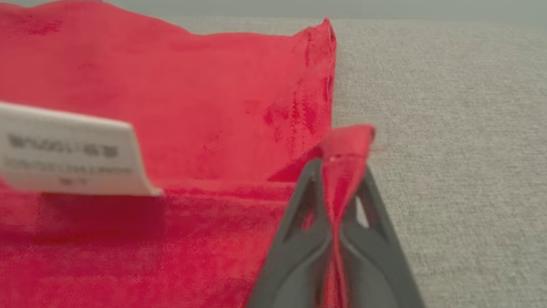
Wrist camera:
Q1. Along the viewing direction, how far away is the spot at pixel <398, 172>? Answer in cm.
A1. about 18.1 cm

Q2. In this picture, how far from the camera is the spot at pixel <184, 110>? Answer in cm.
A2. about 20.3 cm

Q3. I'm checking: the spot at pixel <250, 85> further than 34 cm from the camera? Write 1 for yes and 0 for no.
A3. 0

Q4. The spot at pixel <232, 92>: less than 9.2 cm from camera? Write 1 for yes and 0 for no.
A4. 0

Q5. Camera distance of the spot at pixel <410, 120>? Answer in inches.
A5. about 8.3 in

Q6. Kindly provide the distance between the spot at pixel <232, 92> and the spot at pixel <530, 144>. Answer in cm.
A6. about 14.3 cm

